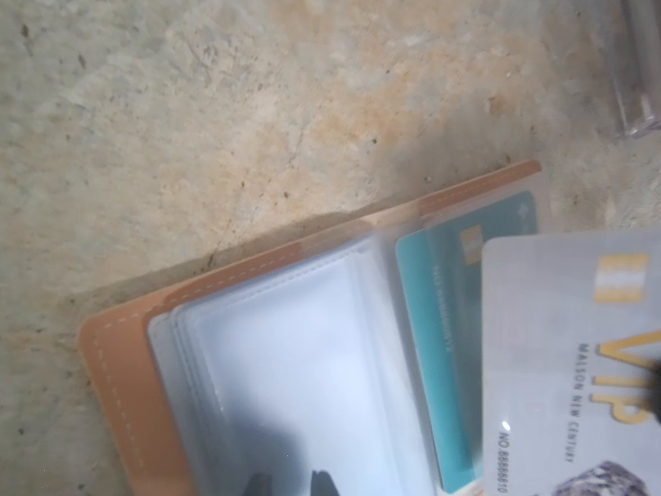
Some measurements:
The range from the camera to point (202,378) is 3.5 inches.
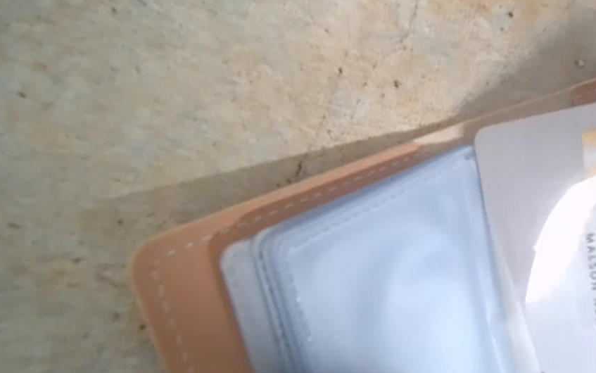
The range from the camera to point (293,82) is 3.7 inches.
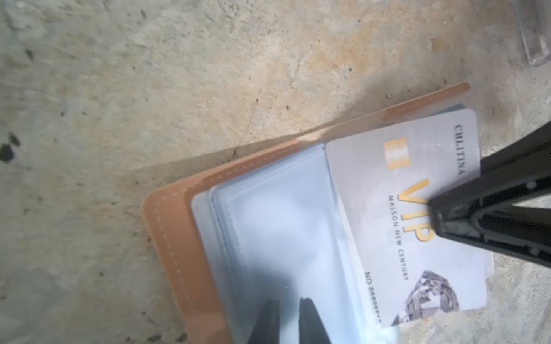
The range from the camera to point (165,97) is 3.3 inches.
